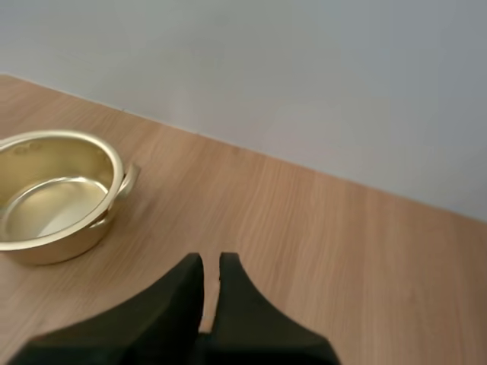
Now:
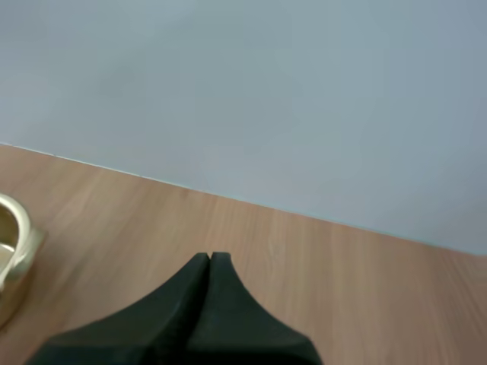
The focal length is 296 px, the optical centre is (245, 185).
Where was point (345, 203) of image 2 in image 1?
[382, 169]
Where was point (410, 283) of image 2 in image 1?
[435, 243]
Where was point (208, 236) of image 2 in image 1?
[257, 188]
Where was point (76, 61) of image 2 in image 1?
[155, 24]
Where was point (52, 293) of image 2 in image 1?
[133, 222]
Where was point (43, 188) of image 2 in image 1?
[116, 137]
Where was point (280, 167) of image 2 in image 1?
[326, 131]
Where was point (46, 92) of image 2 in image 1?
[124, 52]
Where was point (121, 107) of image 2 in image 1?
[189, 68]
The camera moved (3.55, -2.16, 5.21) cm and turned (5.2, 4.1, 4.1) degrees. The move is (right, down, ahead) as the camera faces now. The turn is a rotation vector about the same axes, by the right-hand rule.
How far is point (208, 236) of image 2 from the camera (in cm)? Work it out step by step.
Match in image 1: (257, 188)
Lens distortion: small
With the camera's turn undone = (257, 188) rotated by (-5.2, -4.1, -4.1) degrees = (237, 215)
Parallax in x = 237 - 208 = 29 px
Pixels from centre = 237 - 245 = -8 px
Depth = (focal length × move right - pixels from centre × move ahead) / parallax = (296 × 3.55 - (-8) × 5.21) / 29 = (1050.8 - (-41.68)) / 29 = 1092.48 / 29 = 37.7 cm
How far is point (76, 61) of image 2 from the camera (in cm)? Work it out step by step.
Match in image 1: (155, 24)
Lens distortion: small
With the camera's turn undone = (155, 24) rotated by (-5.2, -4.1, -4.1) degrees = (126, 61)
Parallax in x = 126 - 76 = 50 px
Pixels from centre = 126 - 245 = -119 px
Depth = (focal length × move right - pixels from centre × move ahead) / parallax = (296 × 3.55 - (-119) × 5.21) / 50 = (1050.8 - (-619.99)) / 50 = 1670.79 / 50 = 33.4 cm
